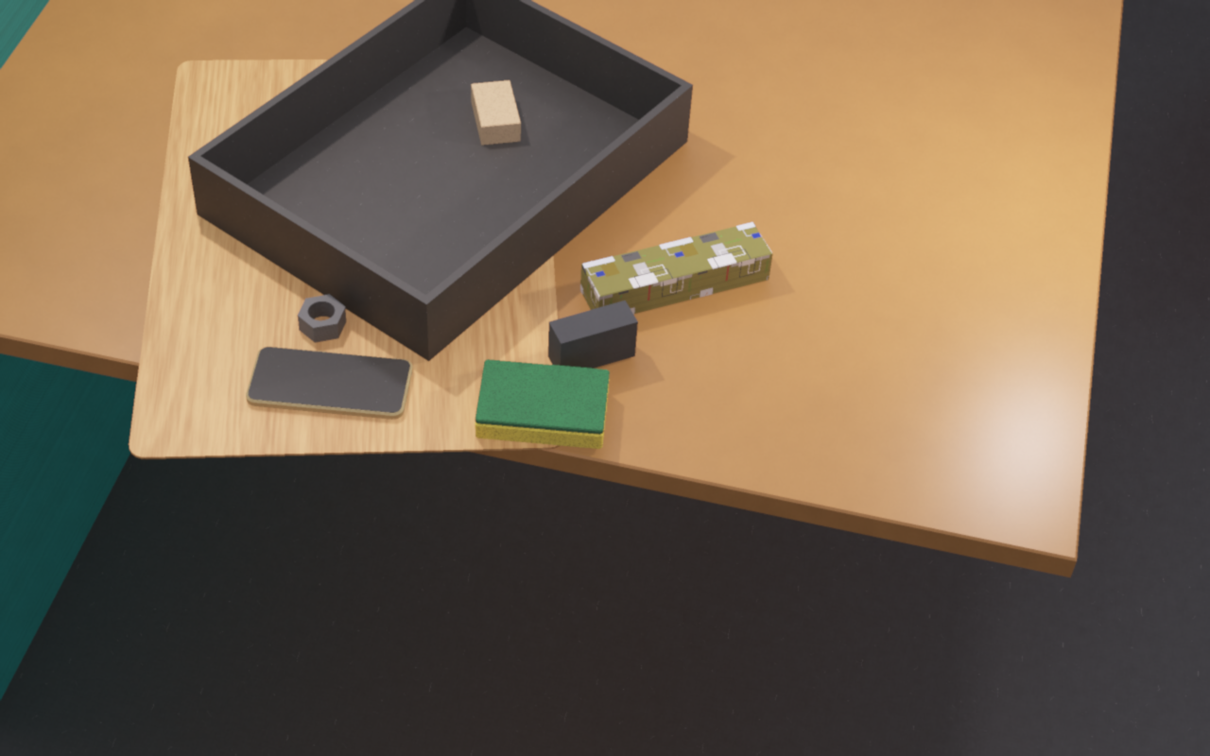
The scene depth at the block seen at (x=594, y=336) is 1.7 metres.
Along the camera's viewing axis, the nut seen at (x=319, y=310) is 1.8 metres out.
As the crow flies, the box seen at (x=679, y=269) to the phone seen at (x=330, y=383) is 0.3 metres.
Judging by eye, the box seen at (x=679, y=269) is 1.8 metres from the camera.
The segment joining the spot at (x=445, y=146) and the nut seen at (x=319, y=310) has a length of 0.3 metres.
The spot at (x=569, y=152) and the block seen at (x=594, y=336) sit about 0.3 metres from each other.
